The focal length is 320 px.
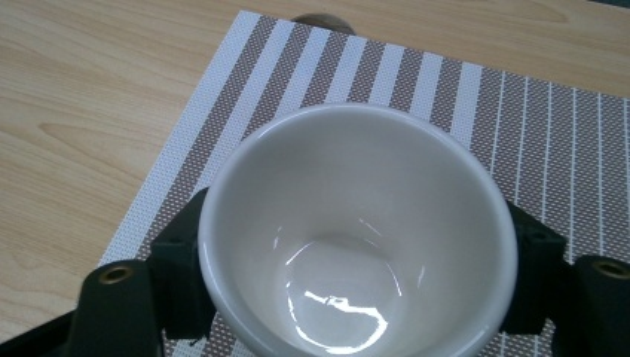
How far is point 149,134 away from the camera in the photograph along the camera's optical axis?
170 millimetres

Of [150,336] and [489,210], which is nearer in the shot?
[150,336]

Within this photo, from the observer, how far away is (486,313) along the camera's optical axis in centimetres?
6.2

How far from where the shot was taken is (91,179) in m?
0.16

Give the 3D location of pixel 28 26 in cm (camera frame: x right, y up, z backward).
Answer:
(-17.7, 9.4, -19.9)

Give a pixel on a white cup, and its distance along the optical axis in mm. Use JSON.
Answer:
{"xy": [357, 238], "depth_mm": 110}

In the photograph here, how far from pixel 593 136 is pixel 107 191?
0.25 m

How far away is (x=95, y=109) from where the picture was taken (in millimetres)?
176

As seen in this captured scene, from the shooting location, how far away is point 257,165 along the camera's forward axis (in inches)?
3.31

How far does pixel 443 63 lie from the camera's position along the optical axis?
0.19 metres

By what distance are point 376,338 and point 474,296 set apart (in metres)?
0.04

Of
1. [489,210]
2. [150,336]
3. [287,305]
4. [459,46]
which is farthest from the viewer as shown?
[459,46]

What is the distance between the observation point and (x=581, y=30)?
194 mm

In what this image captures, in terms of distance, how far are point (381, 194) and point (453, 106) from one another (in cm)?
10.6

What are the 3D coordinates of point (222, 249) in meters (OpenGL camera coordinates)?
(-0.021, -0.016, -0.072)

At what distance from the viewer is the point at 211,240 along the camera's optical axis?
0.07 m

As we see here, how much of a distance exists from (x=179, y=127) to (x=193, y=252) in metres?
0.12

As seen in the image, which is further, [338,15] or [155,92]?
[338,15]
